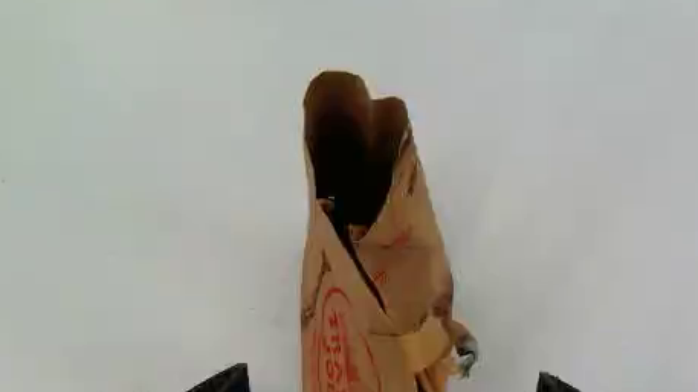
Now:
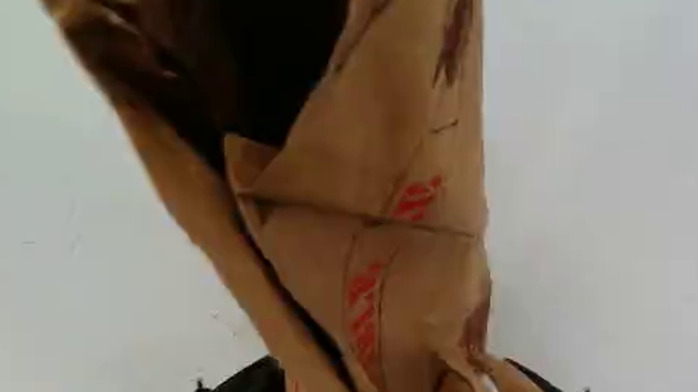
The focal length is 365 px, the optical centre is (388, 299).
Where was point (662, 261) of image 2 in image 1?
[587, 267]
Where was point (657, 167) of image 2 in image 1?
[581, 197]
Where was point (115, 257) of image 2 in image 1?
[177, 264]
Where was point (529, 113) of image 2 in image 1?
[485, 159]
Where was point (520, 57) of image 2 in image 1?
[478, 118]
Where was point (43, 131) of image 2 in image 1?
[125, 171]
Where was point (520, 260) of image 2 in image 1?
[480, 266]
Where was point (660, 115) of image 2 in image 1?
[582, 159]
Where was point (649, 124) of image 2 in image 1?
[574, 166]
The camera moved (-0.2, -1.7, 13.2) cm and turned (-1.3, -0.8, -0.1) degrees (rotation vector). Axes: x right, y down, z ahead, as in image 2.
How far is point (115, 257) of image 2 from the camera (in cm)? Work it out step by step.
Match in image 1: (177, 264)
Lens distortion: small
Without the rotation = (177, 264) rotated by (1.3, 0.8, 0.1) degrees = (183, 256)
Shift in x = 183 - 115 = 68 px
Pixels from centre = 183 - 388 = -205 px
Depth = (focal length * move right - pixels from centre * move ahead) / shift = (365 * (-0.2) - (-205) * 13.2) / 68 = (-73 - (-2706)) / 68 = 2633 / 68 = 38.7 cm
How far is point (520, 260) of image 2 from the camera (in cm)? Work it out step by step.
Match in image 1: (480, 266)
Lens distortion: small
Without the rotation = (480, 266) rotated by (1.3, 0.8, 0.1) degrees = (486, 258)
Shift in x = 486 - 520 = -34 px
Pixels from centre = 486 - 388 = 98 px
Depth = (focal length * move right - pixels from centre * move ahead) / shift = (365 * (-0.2) - 98 * 13.2) / (-34) = (-73 - 1293.6) / (-34) = -1366.6 / (-34) = 40.2 cm
